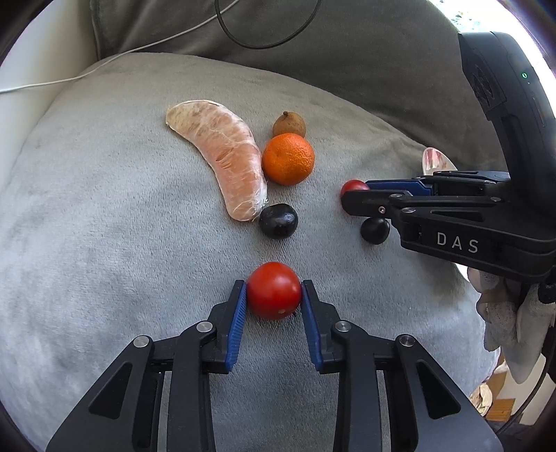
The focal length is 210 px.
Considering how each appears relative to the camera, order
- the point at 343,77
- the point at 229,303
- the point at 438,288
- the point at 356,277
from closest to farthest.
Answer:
the point at 229,303 → the point at 356,277 → the point at 438,288 → the point at 343,77

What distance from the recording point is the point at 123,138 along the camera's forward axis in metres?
0.123

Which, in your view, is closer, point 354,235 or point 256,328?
point 256,328

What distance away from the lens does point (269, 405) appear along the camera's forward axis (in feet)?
0.330

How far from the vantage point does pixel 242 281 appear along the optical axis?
0.376 ft

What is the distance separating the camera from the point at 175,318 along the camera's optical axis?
0.104 meters

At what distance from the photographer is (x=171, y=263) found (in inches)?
4.46

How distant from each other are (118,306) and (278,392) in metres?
0.109

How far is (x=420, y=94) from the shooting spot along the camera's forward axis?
0.653 ft

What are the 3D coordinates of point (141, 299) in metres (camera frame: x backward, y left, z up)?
(-0.100, 0.075, -0.039)

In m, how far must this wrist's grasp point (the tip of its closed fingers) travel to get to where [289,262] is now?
0.019

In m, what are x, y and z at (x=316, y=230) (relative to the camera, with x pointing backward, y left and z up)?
(-0.150, -0.030, 0.001)

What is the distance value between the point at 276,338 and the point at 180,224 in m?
0.091

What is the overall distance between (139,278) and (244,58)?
0.258 meters

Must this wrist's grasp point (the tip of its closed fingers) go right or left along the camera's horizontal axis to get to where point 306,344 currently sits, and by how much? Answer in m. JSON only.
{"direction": "right", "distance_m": 0.021}

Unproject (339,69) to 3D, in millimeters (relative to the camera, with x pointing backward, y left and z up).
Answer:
(-201, -81, 201)

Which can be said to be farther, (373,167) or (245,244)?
(373,167)

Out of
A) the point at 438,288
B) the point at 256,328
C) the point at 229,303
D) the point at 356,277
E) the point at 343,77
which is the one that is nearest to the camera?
the point at 229,303

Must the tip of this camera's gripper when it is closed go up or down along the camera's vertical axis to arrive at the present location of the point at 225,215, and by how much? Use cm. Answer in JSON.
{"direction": "up", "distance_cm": 4.5}

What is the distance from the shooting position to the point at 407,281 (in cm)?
16.3

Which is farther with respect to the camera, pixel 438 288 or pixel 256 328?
pixel 438 288

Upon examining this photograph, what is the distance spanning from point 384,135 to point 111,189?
0.917 ft

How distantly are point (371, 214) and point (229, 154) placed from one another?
10.2cm

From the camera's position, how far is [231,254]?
0.127 m

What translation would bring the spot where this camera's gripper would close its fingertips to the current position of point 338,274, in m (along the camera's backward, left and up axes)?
(-0.014, -0.046, 0.004)

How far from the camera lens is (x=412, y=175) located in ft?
0.709
